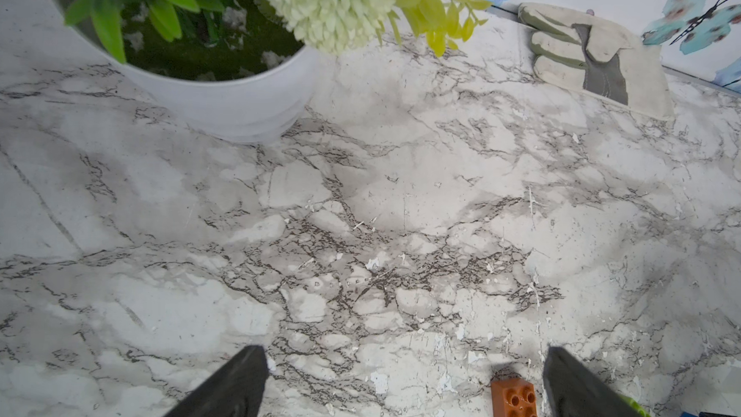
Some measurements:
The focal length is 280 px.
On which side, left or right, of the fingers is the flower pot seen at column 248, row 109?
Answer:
Horizontally, the flower pot seen at column 248, row 109 is offset from the gripper to the left.
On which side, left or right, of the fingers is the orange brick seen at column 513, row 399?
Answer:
Horizontally, the orange brick seen at column 513, row 399 is offset from the gripper to the right.
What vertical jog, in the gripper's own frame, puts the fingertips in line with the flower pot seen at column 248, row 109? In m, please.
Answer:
The gripper's vertical error to the flower pot seen at column 248, row 109, expressed in its own frame, is 0.055 metres up.
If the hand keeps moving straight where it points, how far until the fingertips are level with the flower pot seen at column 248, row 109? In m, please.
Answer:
The remaining forward travel before the fingers are even with the flower pot seen at column 248, row 109 is 0.109 metres.
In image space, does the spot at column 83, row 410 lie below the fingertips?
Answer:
Yes.
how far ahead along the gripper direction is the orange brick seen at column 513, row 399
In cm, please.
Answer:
In the pointing direction, the distance still to close between the jaws and the orange brick seen at column 513, row 399 is 8.5 centimetres.
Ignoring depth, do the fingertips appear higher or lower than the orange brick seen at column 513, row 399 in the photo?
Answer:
In the photo, the fingertips appear higher than the orange brick seen at column 513, row 399.
